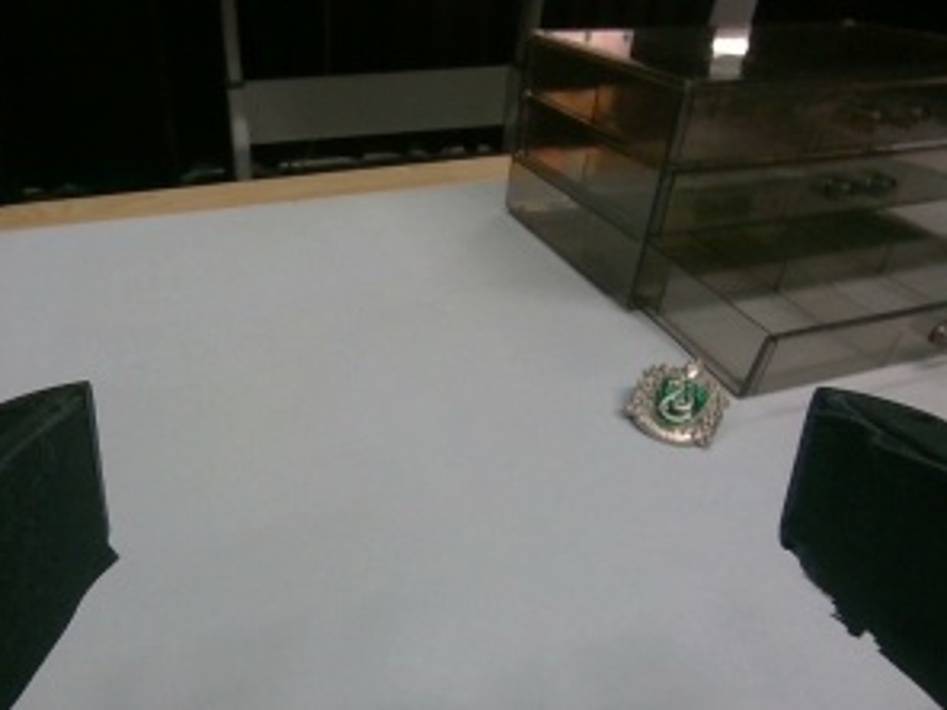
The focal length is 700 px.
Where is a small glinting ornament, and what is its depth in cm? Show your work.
Pixel: (676, 407)
Edge pixels: (636, 384), (722, 418)
Size in pixels = sqrt((722 - 636)**2 + (418 - 384)**2) = 92 px
Actual size ~ 3.4 cm
Depth = focal length * actual size / size in pixels = 700 * 3.4 / 92 = 25.9 cm
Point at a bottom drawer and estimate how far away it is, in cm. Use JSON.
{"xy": [804, 302], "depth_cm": 34.9}
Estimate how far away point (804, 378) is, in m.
0.291
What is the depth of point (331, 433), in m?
0.264
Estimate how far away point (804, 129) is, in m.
0.311
